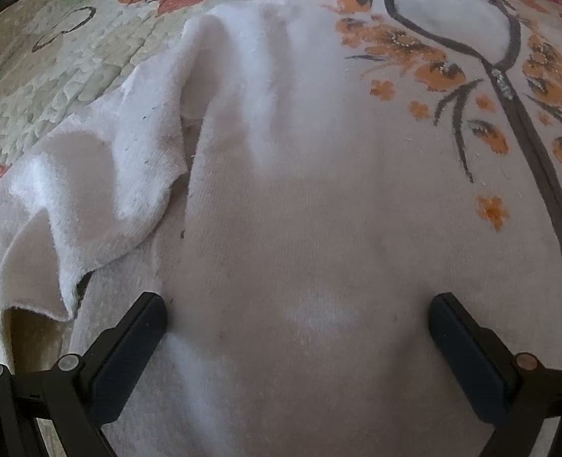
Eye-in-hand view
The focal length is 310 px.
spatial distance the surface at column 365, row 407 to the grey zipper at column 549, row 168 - 6 inches.
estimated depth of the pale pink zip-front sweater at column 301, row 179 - 5 inches.
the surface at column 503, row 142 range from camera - 5 inches.
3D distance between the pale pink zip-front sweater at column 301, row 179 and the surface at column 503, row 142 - 4 inches.
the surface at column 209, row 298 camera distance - 4 inches.
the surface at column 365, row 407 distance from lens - 3 inches.
